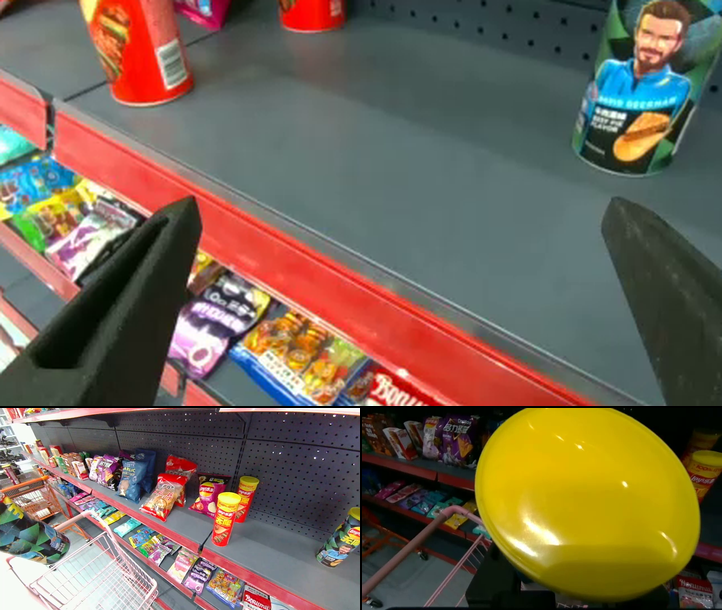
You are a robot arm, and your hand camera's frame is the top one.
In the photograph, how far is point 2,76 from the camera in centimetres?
48.3

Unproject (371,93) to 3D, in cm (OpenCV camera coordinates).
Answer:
(1.0, -8.9, 43.8)

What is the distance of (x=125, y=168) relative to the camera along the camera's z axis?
1.265ft

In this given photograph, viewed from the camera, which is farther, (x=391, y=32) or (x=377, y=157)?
(x=391, y=32)

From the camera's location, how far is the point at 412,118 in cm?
40.7

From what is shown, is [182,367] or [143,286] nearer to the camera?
[143,286]

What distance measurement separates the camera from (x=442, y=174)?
0.35 meters

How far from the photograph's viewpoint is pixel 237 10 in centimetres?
58.2

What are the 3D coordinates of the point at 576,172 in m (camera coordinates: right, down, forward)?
(0.143, -0.020, 0.353)

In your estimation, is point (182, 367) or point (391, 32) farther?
point (182, 367)

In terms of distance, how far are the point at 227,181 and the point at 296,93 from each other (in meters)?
0.13

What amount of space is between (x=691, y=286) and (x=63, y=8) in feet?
2.24

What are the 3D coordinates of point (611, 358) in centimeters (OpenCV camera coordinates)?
(11.7, 7.2, 24.3)

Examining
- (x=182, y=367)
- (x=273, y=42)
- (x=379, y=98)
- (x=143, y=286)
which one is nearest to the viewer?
(x=143, y=286)

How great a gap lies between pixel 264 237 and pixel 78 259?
675 millimetres

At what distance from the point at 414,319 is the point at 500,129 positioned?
0.19m

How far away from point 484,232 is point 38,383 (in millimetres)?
263

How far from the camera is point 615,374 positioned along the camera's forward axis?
9.31 inches

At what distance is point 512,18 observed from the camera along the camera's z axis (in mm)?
477

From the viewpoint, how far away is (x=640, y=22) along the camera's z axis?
293mm

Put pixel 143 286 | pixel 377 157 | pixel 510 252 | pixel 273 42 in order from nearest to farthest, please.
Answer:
pixel 143 286 < pixel 510 252 < pixel 377 157 < pixel 273 42

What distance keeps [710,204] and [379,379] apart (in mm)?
435

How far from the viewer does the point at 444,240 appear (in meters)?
0.30
